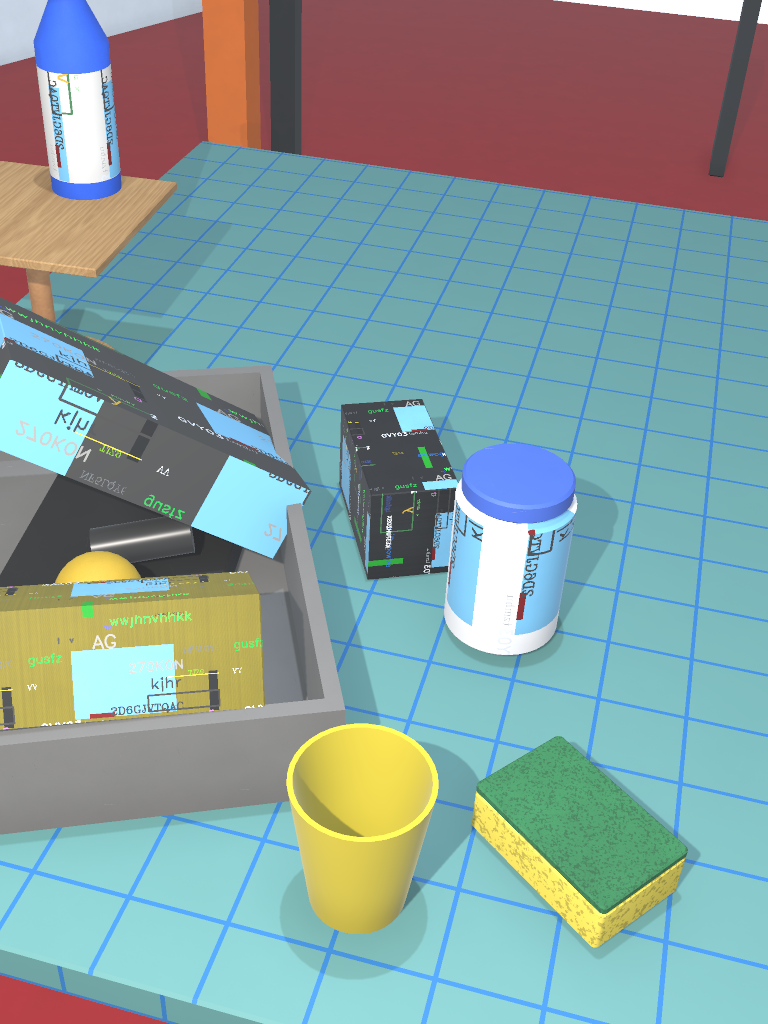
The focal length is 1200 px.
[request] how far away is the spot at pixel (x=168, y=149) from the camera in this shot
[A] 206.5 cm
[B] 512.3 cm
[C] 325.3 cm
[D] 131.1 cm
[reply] C
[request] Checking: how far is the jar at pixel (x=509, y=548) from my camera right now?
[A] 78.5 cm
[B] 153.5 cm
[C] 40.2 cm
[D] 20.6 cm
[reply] A
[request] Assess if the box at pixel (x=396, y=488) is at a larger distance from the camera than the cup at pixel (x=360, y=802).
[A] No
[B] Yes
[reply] B
